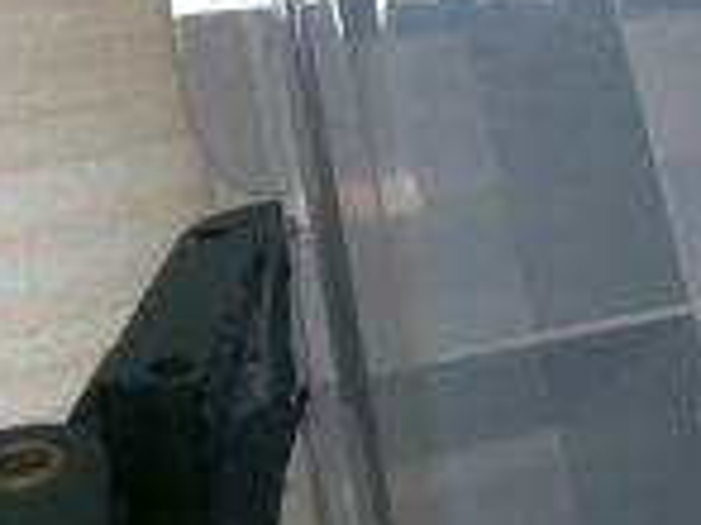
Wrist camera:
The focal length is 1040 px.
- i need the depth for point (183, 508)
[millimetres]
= 76
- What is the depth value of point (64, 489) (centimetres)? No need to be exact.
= 7
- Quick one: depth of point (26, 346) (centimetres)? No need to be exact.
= 18
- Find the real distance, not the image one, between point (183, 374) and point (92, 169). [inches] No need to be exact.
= 5
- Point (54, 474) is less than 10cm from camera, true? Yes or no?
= Yes
